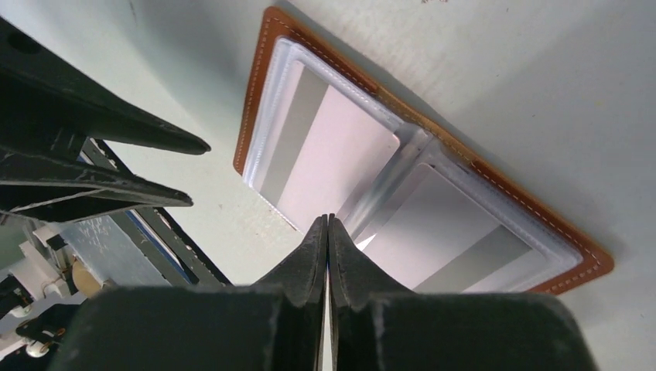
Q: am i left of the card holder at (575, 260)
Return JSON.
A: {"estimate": true}
